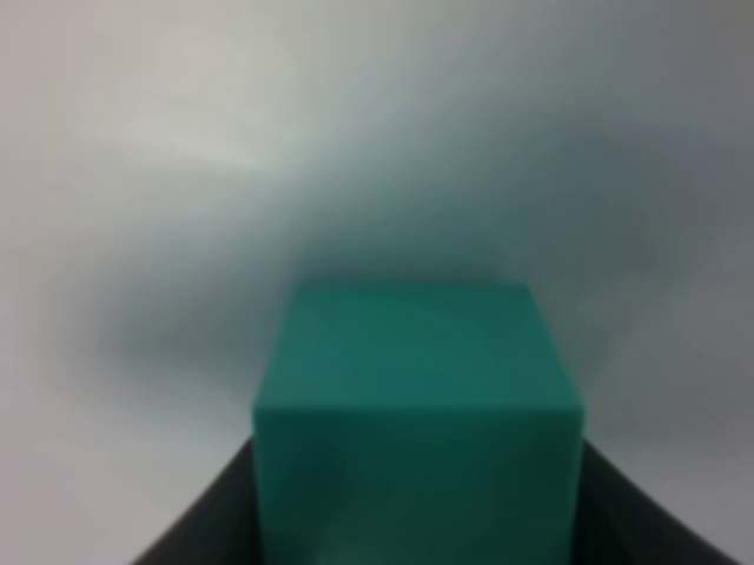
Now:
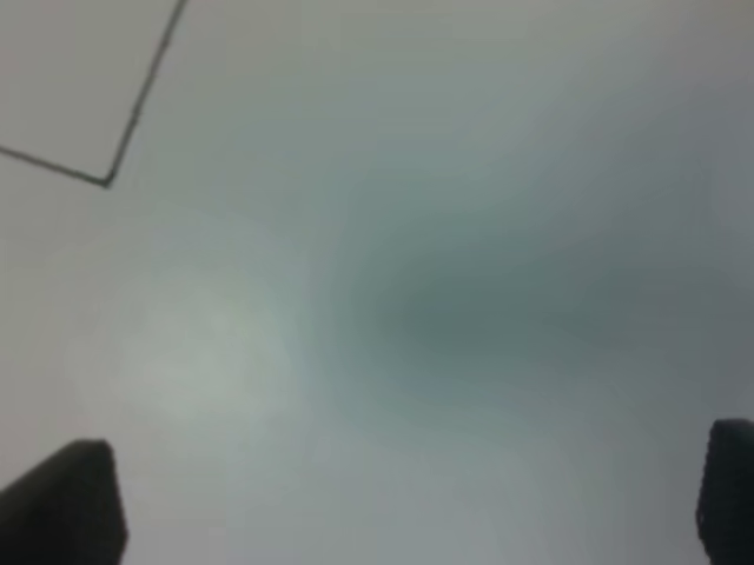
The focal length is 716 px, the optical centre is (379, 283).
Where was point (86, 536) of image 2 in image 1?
on the gripper
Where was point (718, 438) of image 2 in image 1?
on the gripper
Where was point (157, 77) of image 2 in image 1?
out of view
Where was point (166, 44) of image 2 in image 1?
out of view
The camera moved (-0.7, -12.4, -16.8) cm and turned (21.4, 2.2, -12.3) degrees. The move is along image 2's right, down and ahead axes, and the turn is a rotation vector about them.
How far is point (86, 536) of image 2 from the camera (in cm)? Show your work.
In image 1: it moves with the camera, so can't triangulate
Depth by eye ≈ 10.7 cm
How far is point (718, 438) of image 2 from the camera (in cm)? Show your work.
In image 1: it moves with the camera, so can't triangulate
Depth by eye ≈ 11.3 cm
